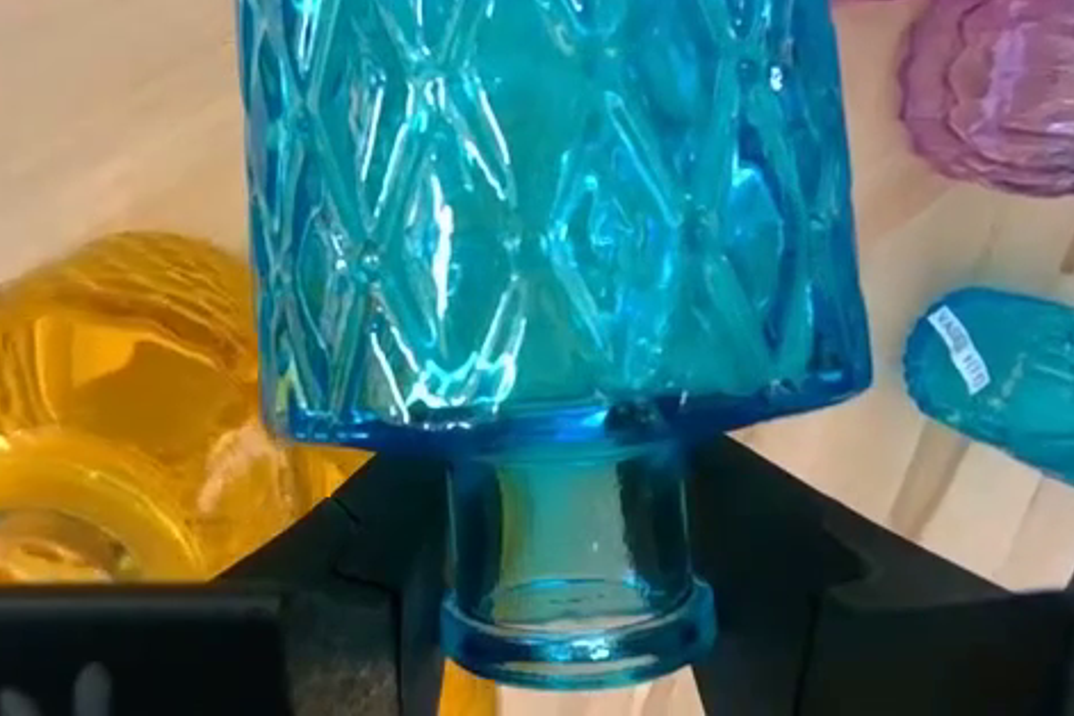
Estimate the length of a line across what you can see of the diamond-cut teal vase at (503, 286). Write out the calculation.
Physical span: about 6.5 cm
Edge pixels: (259, 302), (853, 264)
Span in pixels = sqrt((853 - 259)^2 + (302 - 264)^2) = 595 px
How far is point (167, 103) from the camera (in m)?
0.166
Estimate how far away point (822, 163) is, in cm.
7.7
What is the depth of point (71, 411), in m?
0.097
